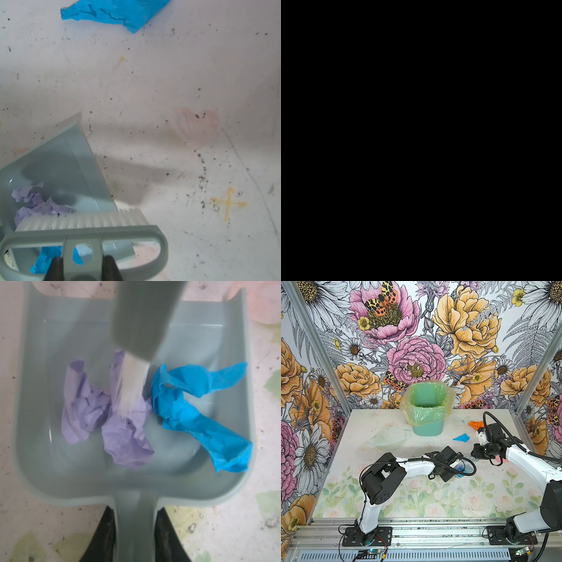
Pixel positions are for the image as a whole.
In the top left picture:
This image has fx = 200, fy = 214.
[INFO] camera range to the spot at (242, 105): 19.7 centimetres
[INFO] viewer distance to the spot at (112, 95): 19.9 centimetres
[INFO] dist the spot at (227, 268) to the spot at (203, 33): 18.7 centimetres
